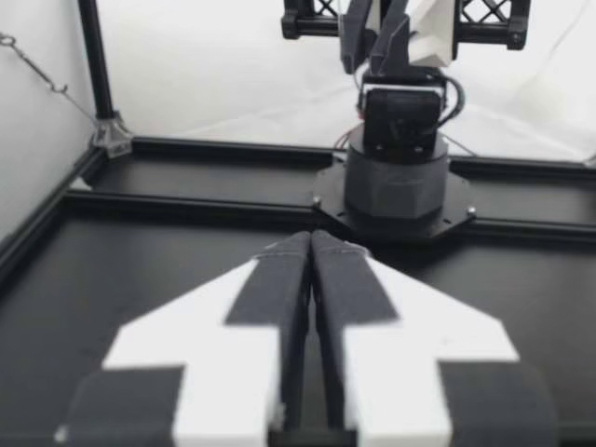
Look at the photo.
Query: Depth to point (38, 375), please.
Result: 0.410 meters
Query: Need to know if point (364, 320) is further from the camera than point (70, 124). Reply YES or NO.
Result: NO
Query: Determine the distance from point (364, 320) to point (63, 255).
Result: 0.511 meters
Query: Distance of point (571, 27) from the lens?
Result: 0.660 meters
